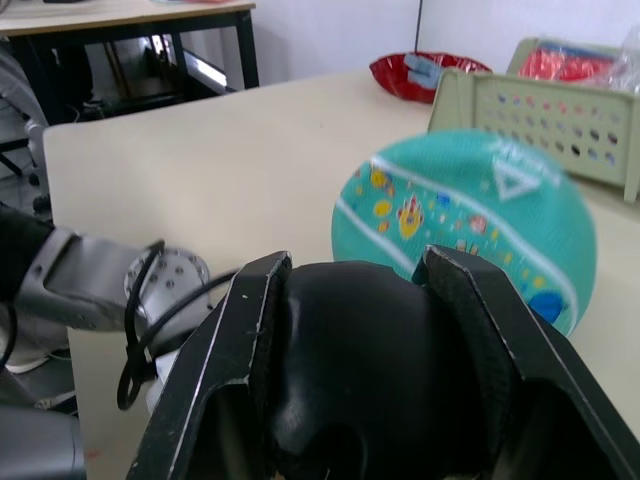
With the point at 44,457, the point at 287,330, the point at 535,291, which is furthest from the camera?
the point at 44,457

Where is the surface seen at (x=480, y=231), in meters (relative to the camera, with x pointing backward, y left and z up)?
(-0.241, -0.098, 0.003)

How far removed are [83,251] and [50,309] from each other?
42 millimetres

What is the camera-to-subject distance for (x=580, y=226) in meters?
0.222

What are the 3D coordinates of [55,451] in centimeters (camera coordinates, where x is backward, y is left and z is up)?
(-39.3, 27.2, -21.9)

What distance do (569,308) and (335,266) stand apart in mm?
195

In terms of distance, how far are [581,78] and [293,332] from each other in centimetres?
65.1

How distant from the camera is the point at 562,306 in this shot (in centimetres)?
21.7

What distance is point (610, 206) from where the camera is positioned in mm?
447

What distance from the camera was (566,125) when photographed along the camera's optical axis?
0.461 m

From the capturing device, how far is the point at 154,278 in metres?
0.260

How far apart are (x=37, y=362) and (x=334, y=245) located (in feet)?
3.762

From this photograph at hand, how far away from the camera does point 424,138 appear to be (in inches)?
10.86

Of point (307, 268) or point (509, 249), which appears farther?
point (509, 249)

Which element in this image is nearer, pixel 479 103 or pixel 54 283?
pixel 54 283

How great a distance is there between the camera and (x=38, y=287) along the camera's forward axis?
24.4 cm

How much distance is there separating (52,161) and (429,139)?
57.8 cm

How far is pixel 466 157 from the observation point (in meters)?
0.248

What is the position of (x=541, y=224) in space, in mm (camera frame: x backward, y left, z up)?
(-220, -125, 7)

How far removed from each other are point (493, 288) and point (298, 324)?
34mm

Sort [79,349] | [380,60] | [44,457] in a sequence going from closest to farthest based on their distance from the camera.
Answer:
[79,349]
[44,457]
[380,60]

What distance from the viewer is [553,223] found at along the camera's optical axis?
21.7 cm

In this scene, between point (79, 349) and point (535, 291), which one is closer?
point (535, 291)
